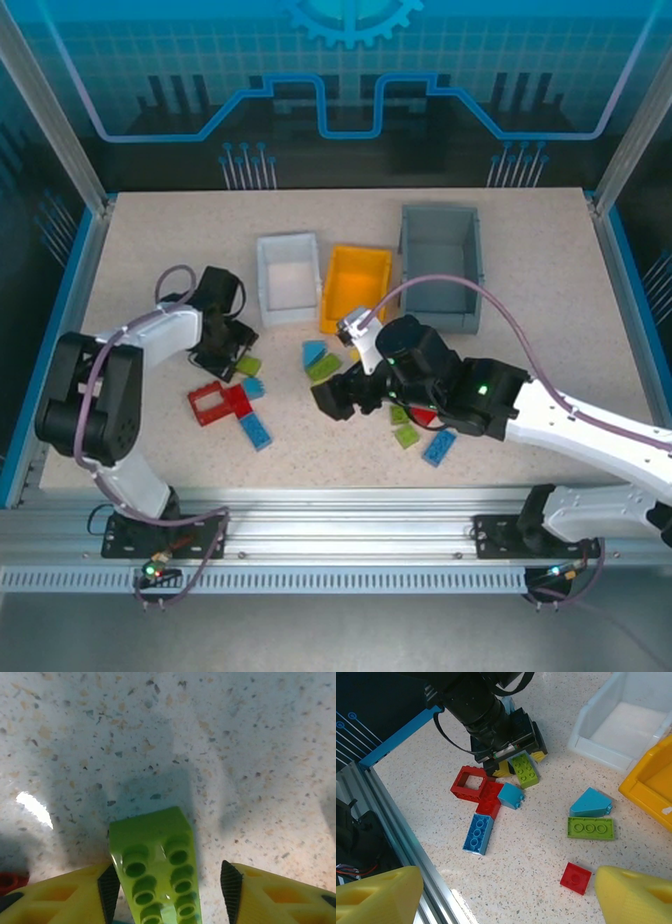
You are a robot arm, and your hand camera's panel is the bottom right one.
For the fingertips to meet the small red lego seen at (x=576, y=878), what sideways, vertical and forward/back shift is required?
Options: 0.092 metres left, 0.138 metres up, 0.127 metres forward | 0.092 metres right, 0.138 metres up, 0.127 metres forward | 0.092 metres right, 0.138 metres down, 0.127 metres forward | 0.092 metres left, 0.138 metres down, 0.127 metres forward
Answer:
0.092 metres right, 0.138 metres down, 0.127 metres forward
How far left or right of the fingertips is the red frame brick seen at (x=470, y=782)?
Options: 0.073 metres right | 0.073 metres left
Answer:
0.073 metres left
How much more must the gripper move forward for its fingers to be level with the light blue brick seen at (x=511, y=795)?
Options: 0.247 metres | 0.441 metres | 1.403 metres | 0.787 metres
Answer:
0.247 metres
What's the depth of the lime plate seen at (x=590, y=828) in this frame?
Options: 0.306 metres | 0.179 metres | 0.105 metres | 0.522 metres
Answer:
0.306 metres
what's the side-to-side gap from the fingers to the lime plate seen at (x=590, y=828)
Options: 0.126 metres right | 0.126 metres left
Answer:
0.126 metres right
